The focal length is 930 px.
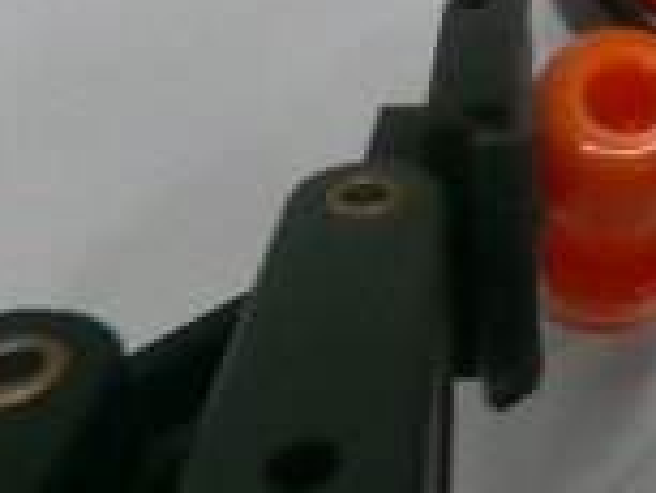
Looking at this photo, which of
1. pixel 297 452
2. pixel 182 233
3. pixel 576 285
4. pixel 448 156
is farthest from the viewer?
pixel 182 233

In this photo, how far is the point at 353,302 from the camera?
6.6 centimetres

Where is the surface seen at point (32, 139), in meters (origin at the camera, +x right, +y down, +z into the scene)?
(-0.041, -0.016, 0.144)

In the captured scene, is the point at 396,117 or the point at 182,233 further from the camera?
the point at 182,233

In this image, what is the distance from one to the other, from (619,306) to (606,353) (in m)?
0.02

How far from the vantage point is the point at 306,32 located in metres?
0.15

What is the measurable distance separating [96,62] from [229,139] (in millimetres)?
25

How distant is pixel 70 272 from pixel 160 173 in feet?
0.06

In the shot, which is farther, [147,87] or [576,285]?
[147,87]

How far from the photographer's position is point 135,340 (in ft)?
0.42

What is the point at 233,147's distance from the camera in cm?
14.0

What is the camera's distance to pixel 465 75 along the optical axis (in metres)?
0.09

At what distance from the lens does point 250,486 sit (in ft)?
0.18

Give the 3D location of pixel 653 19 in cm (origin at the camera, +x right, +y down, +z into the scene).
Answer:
(4.7, -3.3, 12.7)

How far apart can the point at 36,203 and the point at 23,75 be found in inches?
0.87

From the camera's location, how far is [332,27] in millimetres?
148

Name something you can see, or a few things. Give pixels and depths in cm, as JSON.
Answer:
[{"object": "orange spool", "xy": [619, 177], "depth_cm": 9.3}]

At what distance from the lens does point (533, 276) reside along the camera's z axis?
0.274 feet
